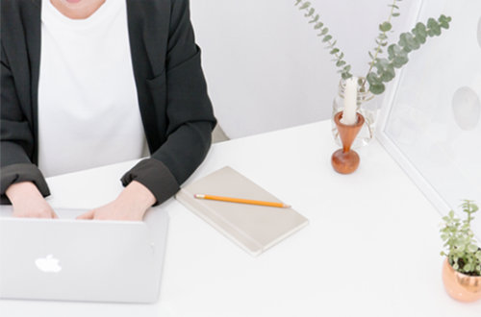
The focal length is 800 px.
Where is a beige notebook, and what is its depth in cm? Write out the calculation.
Pixel: (241, 215)
Endpoints: (187, 185), (291, 233)
Apparent span = sqrt((291 - 187)**2 + (233 - 185)**2) = 115 px
Real span ~ 21.6 cm
Distance = focal length * real span / apparent span = 800 * 21.6 / 115 = 150.3 cm
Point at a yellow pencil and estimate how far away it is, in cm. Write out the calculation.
Pixel: (240, 201)
Endpoints: (193, 195), (290, 207)
Apparent span = sqrt((290 - 193)**2 + (207 - 195)**2) = 98 px
Real span ~ 18.5 cm
Distance = focal length * real span / apparent span = 800 * 18.5 / 98 = 151.0 cm
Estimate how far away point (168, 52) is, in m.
1.731
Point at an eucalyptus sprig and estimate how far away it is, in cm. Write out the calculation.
Pixel: (403, 52)
Endpoints: (369, 84), (443, 14)
Apparent span = sqrt((443 - 369)**2 + (84 - 14)**2) = 102 px
Real span ~ 19.4 cm
Distance = focal length * real span / apparent span = 800 * 19.4 / 102 = 152.2 cm
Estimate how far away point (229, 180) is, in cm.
158.5
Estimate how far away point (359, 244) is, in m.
1.466
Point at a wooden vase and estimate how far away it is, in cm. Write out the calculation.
Pixel: (345, 153)
Endpoints: (343, 173), (356, 113)
Apparent span = sqrt((356 - 343)**2 + (173 - 113)**2) = 61 px
Real span ~ 12.2 cm
Distance = focal length * real span / apparent span = 800 * 12.2 / 61 = 160.0 cm
